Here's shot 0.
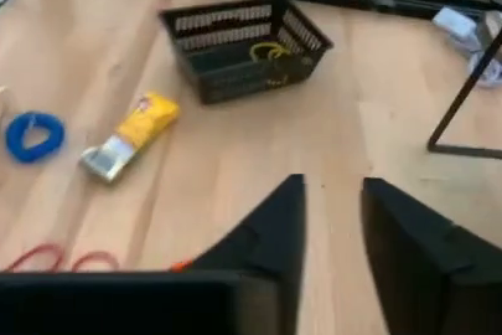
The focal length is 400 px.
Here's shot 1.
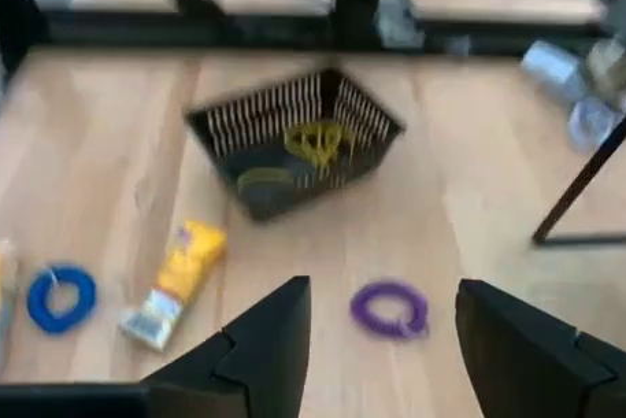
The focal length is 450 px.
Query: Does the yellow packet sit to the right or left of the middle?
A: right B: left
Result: B
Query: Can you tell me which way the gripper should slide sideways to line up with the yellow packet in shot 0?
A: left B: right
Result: A
